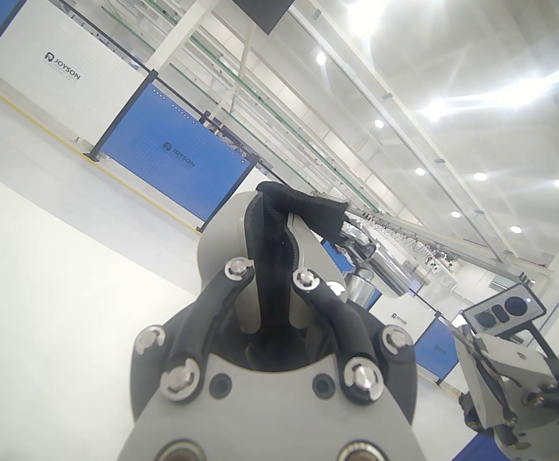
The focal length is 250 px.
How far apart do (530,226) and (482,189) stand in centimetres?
121.2

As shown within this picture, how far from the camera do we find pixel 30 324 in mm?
249

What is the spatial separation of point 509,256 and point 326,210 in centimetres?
635.2

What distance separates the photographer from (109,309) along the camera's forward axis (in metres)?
0.35

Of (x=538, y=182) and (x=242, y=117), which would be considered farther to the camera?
(x=242, y=117)

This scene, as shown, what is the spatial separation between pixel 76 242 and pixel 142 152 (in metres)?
2.78

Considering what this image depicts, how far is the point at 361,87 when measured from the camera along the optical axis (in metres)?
3.85

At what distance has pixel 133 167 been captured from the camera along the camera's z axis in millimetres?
2753

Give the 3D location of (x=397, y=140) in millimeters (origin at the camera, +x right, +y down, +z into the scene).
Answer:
(2332, -1772, 4719)

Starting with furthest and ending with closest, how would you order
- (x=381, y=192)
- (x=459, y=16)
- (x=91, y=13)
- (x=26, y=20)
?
(x=381, y=192)
(x=91, y=13)
(x=459, y=16)
(x=26, y=20)

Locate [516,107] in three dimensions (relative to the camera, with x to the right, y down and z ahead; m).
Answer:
(3.353, -1.718, 3.145)

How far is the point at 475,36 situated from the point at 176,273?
4422 mm

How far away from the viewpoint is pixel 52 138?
2256 mm

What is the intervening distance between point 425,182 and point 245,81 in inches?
179.69

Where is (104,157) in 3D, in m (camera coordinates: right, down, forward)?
(-2.124, -0.884, 2.807)

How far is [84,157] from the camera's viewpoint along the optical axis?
2479mm

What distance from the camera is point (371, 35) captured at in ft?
11.19

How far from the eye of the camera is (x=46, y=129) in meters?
2.33

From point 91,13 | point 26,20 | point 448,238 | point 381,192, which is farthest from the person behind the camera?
point 381,192

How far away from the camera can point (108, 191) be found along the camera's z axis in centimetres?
223.0

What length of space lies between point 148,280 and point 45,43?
3.43 m

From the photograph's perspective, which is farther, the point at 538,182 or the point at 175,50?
the point at 538,182

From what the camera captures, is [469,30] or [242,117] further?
[242,117]
